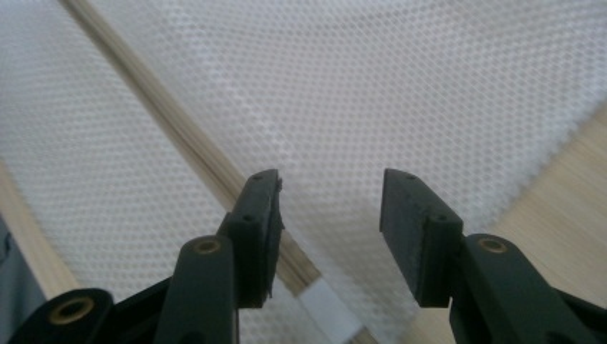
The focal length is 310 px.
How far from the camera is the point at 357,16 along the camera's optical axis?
0.602ft

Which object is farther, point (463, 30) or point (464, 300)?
point (463, 30)

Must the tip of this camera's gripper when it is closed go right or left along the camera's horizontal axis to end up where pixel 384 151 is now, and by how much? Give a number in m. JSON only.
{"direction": "right", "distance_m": 0.033}

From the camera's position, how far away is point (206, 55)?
17.8 centimetres

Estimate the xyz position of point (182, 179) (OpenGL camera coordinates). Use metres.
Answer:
(-0.061, -0.004, -0.159)

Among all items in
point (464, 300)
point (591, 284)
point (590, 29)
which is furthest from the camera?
point (590, 29)

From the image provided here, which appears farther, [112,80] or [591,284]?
[112,80]

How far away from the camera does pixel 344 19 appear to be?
0.184 metres

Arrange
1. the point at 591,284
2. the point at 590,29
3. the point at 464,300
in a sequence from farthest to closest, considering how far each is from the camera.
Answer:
the point at 590,29
the point at 591,284
the point at 464,300

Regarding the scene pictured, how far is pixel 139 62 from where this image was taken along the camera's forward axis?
0.617ft

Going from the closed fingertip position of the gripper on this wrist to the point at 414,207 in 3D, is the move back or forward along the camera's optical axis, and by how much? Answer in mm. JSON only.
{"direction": "back", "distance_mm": 33}

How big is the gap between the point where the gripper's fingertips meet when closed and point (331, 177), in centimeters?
4.3

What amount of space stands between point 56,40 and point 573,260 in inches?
12.22

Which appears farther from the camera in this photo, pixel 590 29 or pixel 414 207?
pixel 590 29

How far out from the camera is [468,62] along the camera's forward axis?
17.6cm

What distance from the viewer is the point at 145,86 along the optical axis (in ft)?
0.596

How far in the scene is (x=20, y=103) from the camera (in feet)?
0.609

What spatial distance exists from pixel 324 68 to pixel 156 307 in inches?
5.91

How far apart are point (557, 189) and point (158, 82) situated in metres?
0.218

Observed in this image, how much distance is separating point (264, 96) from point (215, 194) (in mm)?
59

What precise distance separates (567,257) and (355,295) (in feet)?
0.320

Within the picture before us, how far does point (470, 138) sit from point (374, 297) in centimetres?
9.6

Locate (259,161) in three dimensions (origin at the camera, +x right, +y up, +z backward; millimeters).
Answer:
(-22, 5, -158)

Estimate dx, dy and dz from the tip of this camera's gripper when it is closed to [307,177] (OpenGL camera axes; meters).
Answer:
(-0.007, 0.004, -0.042)

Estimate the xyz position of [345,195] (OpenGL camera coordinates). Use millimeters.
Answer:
(21, -12, -151)

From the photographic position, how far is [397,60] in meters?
0.177

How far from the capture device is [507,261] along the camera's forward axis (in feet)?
0.201
